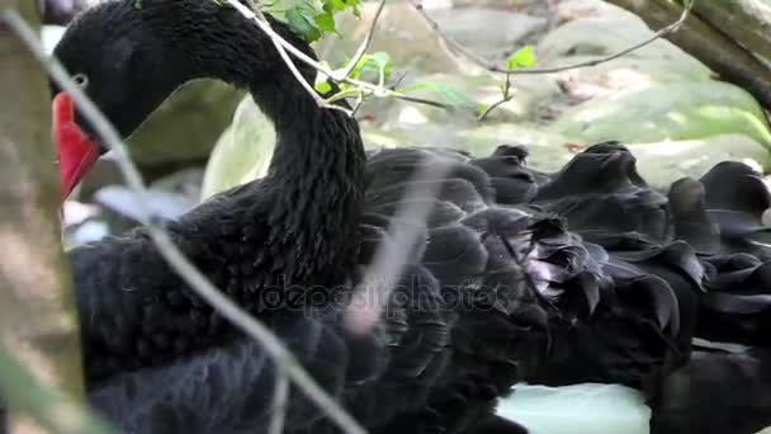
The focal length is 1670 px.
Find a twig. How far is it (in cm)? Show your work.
Location: (498, 102)
Edge pixels: (481, 121), (510, 74)
Size in pixels = sqrt((510 - 481)**2 + (121 - 74)**2) = 55 px
Physical size ~ 4.5 cm
Distance from the camera = focal length * physical size / size in pixels = 1670 * 4.5 / 55 = 136.6 cm
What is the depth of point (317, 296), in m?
1.609
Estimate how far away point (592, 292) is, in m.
1.602
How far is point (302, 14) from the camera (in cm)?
141.5
